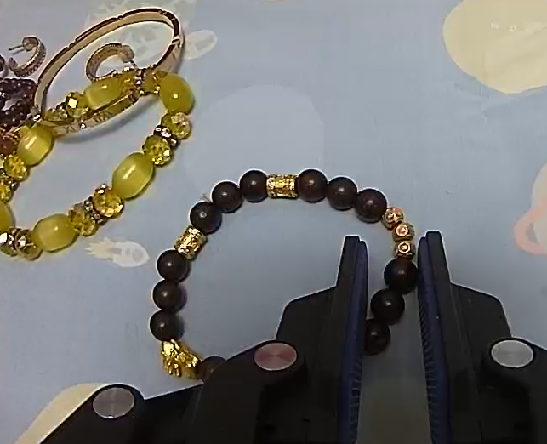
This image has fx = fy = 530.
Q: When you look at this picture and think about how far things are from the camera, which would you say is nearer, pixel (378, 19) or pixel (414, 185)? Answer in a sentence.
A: In this photo, of pixel (378, 19) and pixel (414, 185), the one closer to the camera is pixel (414, 185).
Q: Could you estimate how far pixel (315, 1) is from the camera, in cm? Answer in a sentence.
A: The camera is separated from pixel (315, 1) by 16.6 centimetres.
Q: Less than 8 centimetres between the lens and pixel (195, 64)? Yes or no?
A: no
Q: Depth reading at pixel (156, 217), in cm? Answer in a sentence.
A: The distance from the camera to pixel (156, 217) is 14.9 centimetres.
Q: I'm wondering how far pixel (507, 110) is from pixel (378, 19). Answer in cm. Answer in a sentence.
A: Between pixel (378, 19) and pixel (507, 110), the distance is 5.2 centimetres.
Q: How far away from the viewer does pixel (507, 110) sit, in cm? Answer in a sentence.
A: From the viewpoint of this photo, pixel (507, 110) is 13.2 centimetres away.
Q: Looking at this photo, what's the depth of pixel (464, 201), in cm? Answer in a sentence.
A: Measured from the camera, pixel (464, 201) is 12.7 centimetres away.
